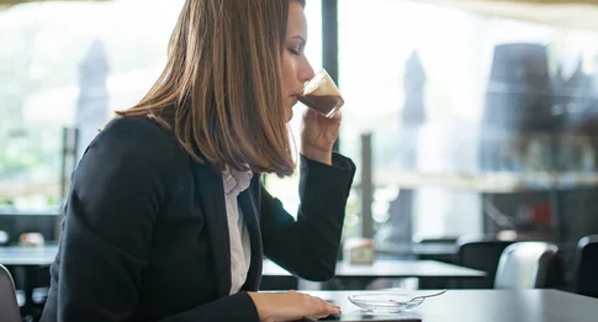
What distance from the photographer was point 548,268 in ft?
7.14

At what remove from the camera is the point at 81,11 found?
5.58 meters

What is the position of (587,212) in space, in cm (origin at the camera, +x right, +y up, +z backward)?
(245, -44, -607)

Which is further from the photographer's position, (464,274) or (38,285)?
(38,285)

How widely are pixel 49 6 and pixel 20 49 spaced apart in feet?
1.35

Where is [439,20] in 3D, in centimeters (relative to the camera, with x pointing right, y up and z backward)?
(114, 114, -576)

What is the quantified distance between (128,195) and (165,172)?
8cm

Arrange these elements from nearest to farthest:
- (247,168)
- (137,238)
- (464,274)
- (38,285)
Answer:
(137,238)
(247,168)
(464,274)
(38,285)

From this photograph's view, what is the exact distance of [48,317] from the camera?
1.14 meters

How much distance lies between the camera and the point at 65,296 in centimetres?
99

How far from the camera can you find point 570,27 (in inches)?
239

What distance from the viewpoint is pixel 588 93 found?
240 inches

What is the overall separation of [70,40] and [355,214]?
266cm

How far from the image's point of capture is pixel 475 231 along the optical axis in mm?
5844

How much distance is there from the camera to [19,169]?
17.6 feet

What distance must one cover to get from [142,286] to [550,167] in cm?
554

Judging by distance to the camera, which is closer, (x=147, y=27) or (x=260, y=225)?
(x=260, y=225)

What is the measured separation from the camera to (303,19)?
1364mm

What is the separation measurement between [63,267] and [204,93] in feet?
1.20

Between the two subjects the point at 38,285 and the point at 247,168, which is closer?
the point at 247,168

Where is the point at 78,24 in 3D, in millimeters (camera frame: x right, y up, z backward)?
(-1729, 1072, -5571)

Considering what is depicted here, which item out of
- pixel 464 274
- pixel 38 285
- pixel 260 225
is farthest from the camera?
pixel 38 285

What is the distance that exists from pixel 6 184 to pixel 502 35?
13.7ft
